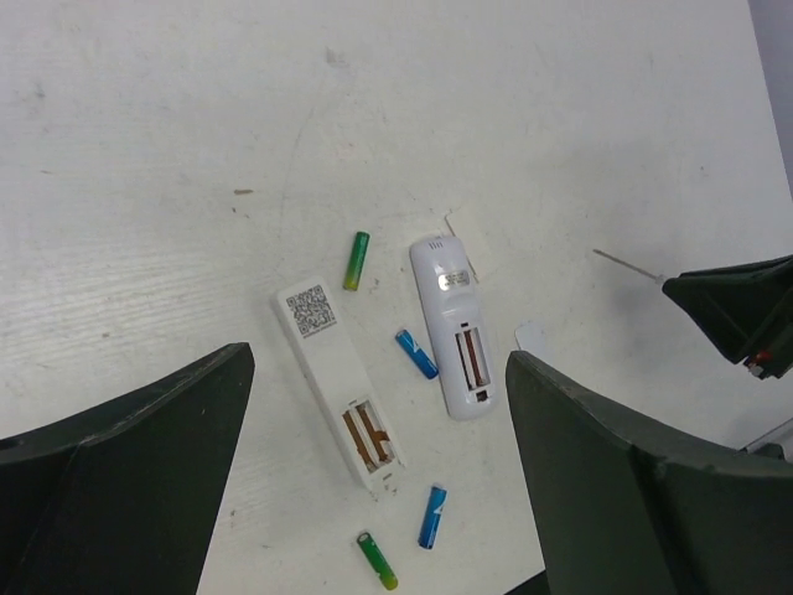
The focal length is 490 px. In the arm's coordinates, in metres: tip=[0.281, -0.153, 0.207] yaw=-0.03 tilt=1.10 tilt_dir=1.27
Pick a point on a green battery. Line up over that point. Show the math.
Green battery: pixel (362, 238)
Going straight down, the gripper lands at: (256, 367)
Error right in the image: about 0.068 m
Error up in the image: about 0.093 m
Image right, in the arm's axes = (cos(yaw), sin(yaw)) = (cos(-0.03), sin(-0.03)) = (1.000, -0.030)
Image up, in the arm's axes = (-sin(yaw), cos(yaw)) = (0.030, 1.000)
Move = error right * image right + error up * image up = 0.068 * (1.000, -0.030) + 0.093 * (0.030, 1.000) = (0.071, 0.091) m
New position = tip + move = (0.281, -0.153) + (0.071, 0.091) = (0.352, -0.062) m
Distance to move = sqrt(0.071^2 + 0.091^2) = 0.115 m
Already lined up (within 0.02 m)? 0.115 >= 0.02, so no
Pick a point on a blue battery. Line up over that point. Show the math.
Blue battery: pixel (403, 337)
Going straight down, the gripper lands at: (256, 367)
Error right in the image: about 0.104 m
Error up in the image: about 0.023 m
Image right, in the arm's axes = (cos(yaw), sin(yaw)) = (cos(-0.03), sin(-0.03)) = (1.000, -0.030)
Image up, in the arm's axes = (-sin(yaw), cos(yaw)) = (0.030, 1.000)
Move = error right * image right + error up * image up = 0.104 * (1.000, -0.030) + 0.023 * (0.030, 1.000) = (0.105, 0.020) m
New position = tip + move = (0.281, -0.153) + (0.105, 0.020) = (0.386, -0.133) m
Distance to move = sqrt(0.105^2 + 0.020^2) = 0.107 m
Already lined up (within 0.02 m)? 0.107 >= 0.02, so no
